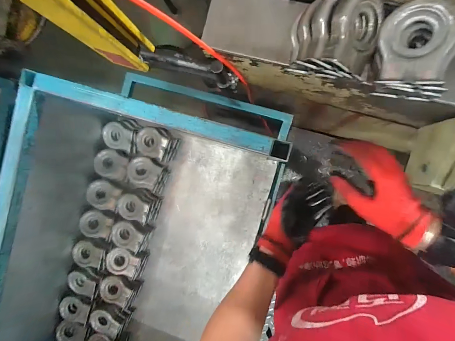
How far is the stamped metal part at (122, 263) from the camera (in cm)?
93.1
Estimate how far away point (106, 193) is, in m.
0.931
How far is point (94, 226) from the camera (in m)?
0.916
